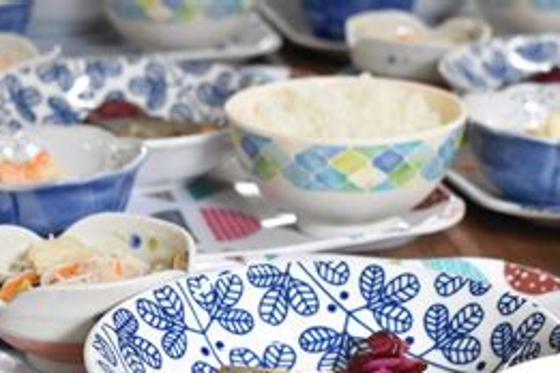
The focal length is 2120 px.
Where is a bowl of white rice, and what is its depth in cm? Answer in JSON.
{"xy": [346, 146], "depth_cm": 98.4}
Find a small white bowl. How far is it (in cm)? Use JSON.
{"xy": [65, 305], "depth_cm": 85.2}
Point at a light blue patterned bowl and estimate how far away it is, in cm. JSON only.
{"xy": [121, 84], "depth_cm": 121.4}
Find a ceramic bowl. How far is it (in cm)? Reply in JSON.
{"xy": [320, 341], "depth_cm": 87.6}
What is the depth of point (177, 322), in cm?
85.6
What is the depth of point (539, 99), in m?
1.143
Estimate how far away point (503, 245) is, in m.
1.045
